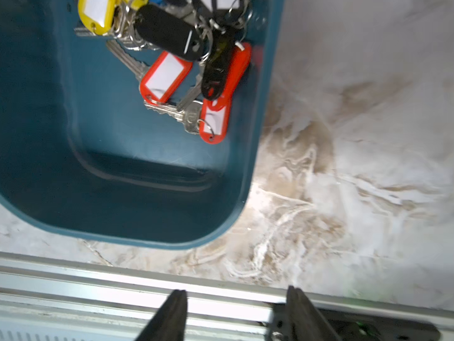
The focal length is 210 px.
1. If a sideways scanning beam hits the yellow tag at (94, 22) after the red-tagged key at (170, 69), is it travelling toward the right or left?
Left
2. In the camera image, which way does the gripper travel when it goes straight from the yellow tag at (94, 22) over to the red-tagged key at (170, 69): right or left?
Right
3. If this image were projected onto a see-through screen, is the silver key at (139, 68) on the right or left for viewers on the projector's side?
Left
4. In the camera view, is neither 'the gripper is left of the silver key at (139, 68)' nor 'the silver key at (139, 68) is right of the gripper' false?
No
